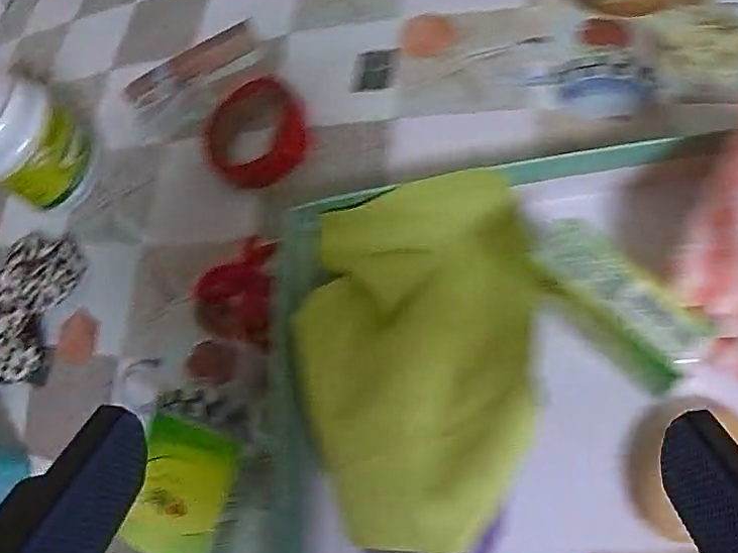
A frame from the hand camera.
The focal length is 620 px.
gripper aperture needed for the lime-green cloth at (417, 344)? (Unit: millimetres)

82

